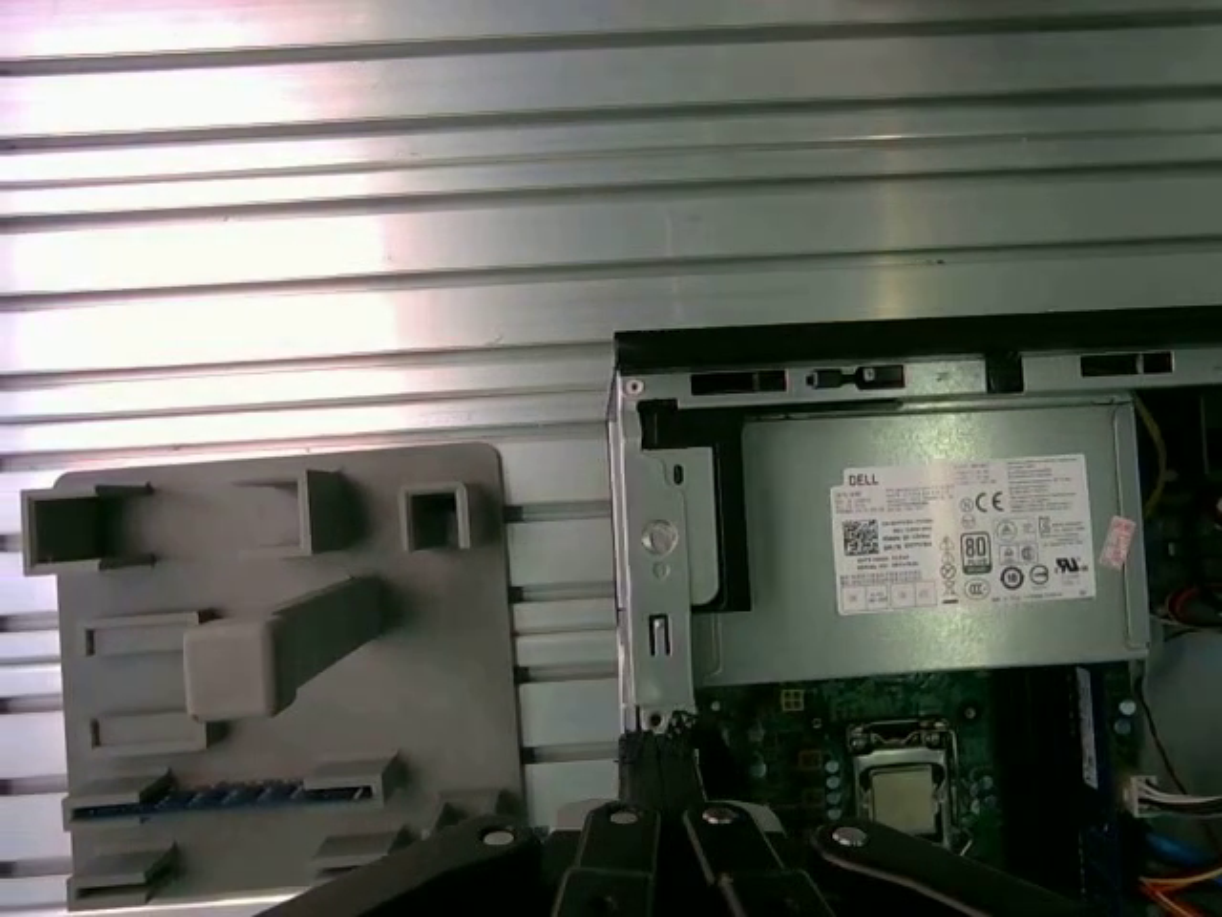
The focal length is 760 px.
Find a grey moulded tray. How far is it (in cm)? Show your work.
Position in the image: (277, 763)
Edge pixels: (65, 692), (511, 656)
Size in the image = √((511 − 65)² + (692 − 656)²) = 447 px
True size ≈ 21.7 cm
Distance = focal length × true size ÷ size in the image = 760 × 21.7 ÷ 447 = 36.9 cm
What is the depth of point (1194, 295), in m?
0.384
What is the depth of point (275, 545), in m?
0.366
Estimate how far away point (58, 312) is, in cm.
37.7
